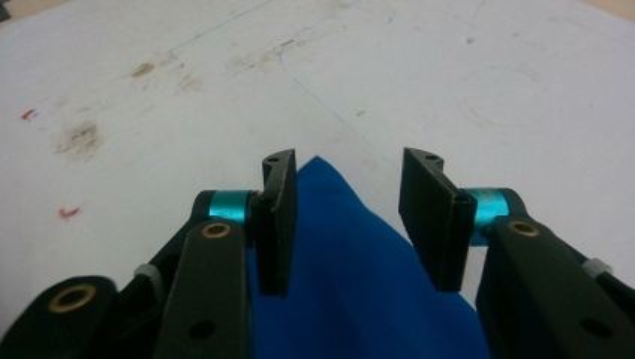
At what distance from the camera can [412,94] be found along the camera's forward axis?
20.1 cm

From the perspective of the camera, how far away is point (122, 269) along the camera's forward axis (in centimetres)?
15.7

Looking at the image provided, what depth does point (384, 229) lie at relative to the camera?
0.495ft

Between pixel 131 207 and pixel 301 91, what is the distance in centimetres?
12.1

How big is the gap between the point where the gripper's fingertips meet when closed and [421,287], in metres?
0.060

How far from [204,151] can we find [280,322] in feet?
0.349

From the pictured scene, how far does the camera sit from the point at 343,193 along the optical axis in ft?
0.535

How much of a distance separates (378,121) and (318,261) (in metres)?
0.092

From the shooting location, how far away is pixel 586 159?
0.552 feet

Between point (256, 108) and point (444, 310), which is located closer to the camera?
point (444, 310)

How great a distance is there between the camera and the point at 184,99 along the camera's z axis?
0.216 meters

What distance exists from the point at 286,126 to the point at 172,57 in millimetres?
115

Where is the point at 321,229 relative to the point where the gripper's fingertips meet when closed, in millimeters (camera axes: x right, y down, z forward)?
(-7, 17, 40)

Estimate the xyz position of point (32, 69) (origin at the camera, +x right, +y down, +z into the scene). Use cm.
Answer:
(-21.7, -8.4, 24.7)

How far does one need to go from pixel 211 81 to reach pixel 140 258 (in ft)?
0.407

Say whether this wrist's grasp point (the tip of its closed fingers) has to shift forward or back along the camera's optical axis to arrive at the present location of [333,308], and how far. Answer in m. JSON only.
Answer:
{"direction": "forward", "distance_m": 0.024}

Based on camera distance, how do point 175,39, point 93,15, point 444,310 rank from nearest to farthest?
1. point 444,310
2. point 175,39
3. point 93,15

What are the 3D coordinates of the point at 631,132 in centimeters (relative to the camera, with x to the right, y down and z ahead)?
(17.0, -2.5, 17.5)

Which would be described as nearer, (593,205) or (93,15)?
(593,205)

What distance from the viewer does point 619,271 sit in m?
0.139

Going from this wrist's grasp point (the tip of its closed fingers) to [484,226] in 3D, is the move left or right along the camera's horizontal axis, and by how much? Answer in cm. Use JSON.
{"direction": "right", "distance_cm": 3.2}

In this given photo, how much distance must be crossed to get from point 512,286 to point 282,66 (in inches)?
7.90

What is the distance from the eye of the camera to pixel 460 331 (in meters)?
0.129

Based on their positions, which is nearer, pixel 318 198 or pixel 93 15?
pixel 318 198

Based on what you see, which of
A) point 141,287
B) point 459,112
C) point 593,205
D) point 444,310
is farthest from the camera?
point 459,112

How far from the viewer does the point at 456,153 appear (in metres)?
0.177

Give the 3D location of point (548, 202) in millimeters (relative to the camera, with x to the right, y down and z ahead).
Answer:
(113, 12, 157)
